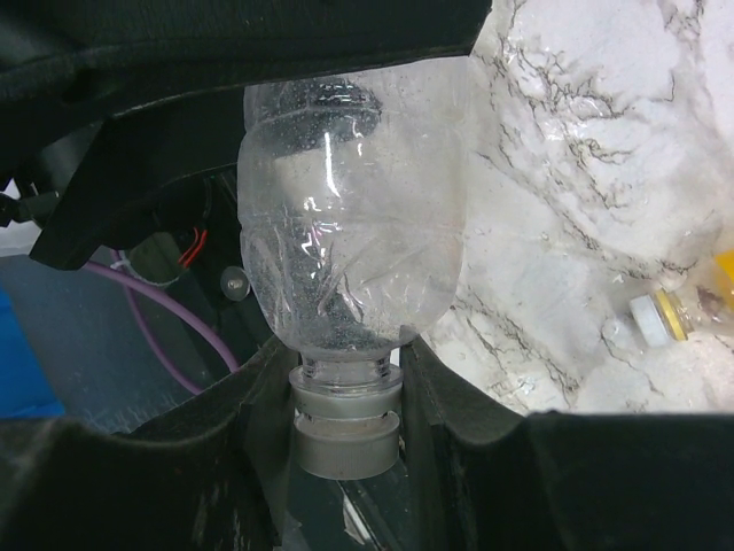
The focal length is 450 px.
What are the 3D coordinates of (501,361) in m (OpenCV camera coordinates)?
(0.093, 0.058, 0.317)

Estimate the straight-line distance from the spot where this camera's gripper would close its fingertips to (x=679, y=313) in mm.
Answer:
199

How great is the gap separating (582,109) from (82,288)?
479 mm

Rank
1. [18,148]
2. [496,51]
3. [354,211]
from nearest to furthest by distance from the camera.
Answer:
[18,148] → [354,211] → [496,51]

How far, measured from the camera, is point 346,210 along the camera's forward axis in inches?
3.88

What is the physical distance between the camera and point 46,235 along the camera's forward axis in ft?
0.445

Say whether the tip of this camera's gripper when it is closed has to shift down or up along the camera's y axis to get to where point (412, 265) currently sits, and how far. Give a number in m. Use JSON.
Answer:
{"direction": "up", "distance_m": 0.022}

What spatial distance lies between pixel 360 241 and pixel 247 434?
0.046m

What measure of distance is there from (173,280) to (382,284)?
14.19 inches

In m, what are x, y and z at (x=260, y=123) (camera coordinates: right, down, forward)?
(-0.029, -0.041, 0.117)

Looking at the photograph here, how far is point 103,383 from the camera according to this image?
462mm

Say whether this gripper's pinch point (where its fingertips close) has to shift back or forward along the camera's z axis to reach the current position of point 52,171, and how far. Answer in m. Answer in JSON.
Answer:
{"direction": "forward", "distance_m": 0.087}

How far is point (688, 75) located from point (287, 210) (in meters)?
0.277

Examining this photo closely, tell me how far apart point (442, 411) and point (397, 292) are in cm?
3.4

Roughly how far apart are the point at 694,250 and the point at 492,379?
0.490 ft

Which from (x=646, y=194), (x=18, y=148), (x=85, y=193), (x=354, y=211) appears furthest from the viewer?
(x=646, y=194)

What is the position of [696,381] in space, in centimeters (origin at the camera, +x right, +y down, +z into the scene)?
(20.2, 6.4, 27.5)

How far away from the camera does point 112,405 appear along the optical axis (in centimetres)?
46.1

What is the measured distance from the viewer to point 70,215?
13.6 centimetres

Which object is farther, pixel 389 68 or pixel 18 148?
pixel 389 68

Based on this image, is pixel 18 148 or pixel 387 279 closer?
pixel 18 148

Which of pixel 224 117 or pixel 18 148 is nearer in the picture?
pixel 18 148

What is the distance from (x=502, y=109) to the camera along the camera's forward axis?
297 mm

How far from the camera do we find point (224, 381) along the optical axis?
9.8 cm

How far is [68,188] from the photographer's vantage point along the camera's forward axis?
0.446 feet

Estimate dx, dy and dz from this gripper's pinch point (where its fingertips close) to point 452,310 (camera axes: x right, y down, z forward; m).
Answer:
(0.065, 0.003, 0.176)

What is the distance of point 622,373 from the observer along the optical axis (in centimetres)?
29.0
